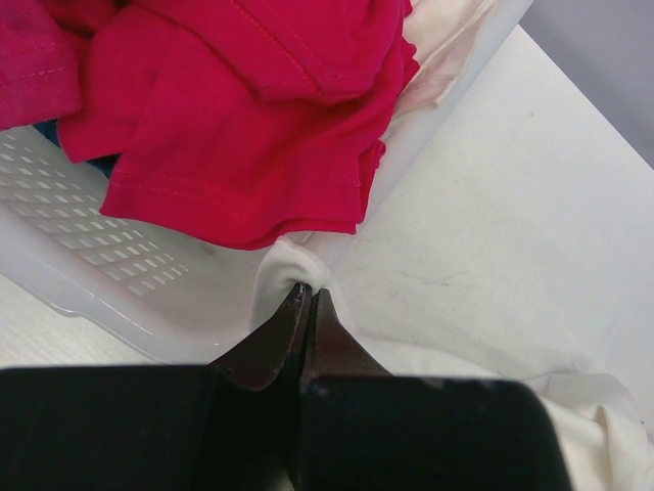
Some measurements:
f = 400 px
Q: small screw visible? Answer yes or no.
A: no
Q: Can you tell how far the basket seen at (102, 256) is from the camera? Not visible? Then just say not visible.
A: about 16.1 centimetres
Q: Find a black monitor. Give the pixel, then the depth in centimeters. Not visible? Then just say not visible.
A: not visible
